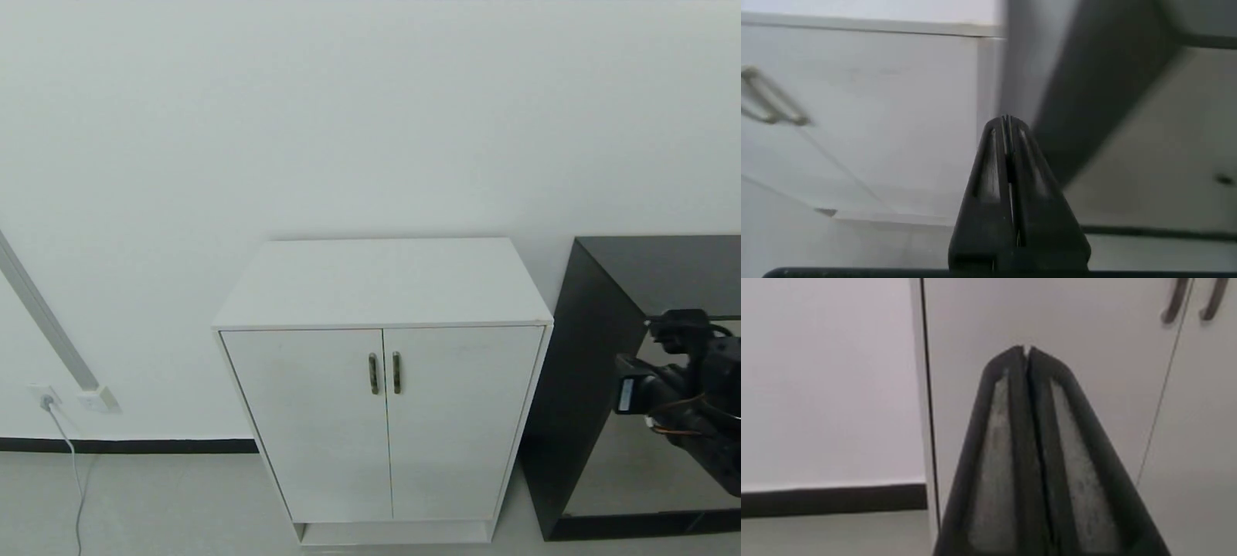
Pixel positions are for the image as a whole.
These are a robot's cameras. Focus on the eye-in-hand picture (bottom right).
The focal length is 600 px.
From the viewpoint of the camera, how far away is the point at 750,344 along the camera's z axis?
0.898 meters

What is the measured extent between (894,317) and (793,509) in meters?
0.483

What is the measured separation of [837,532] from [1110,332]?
753 mm

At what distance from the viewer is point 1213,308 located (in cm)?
57.3

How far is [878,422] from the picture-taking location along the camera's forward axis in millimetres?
1032

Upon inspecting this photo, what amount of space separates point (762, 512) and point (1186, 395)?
83.8 cm

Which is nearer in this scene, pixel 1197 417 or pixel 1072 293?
pixel 1072 293

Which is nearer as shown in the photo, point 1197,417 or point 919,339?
point 919,339

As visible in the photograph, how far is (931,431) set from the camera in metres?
0.636

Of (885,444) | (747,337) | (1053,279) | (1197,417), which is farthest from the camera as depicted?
(885,444)

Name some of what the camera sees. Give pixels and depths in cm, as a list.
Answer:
- cabinet (1202, 332): 60.2 cm

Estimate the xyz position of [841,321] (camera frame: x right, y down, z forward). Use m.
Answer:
(-0.219, -0.142, 0.883)

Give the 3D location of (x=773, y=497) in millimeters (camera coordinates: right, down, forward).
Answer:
(-404, 151, 1127)

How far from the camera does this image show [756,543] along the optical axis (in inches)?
44.39

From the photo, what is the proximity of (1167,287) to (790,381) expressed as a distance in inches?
24.64

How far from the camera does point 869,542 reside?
3.728 feet

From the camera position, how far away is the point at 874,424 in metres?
1.035

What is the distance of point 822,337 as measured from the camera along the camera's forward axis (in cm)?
89.9
